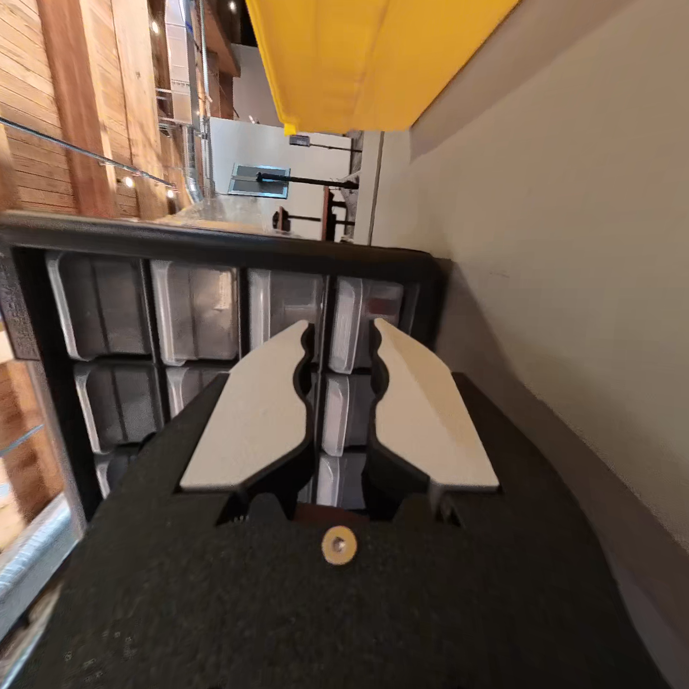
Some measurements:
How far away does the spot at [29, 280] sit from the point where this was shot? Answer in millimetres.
About 133 millimetres from the camera.
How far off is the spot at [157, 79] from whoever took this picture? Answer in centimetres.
The depth is 436.2 centimetres.
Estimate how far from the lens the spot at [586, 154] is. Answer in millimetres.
Around 80 millimetres.
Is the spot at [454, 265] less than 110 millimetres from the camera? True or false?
false
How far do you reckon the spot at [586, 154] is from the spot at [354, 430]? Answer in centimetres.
Straight line: 16.9 centimetres.
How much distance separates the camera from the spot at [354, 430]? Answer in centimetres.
Close to 19.4 centimetres.
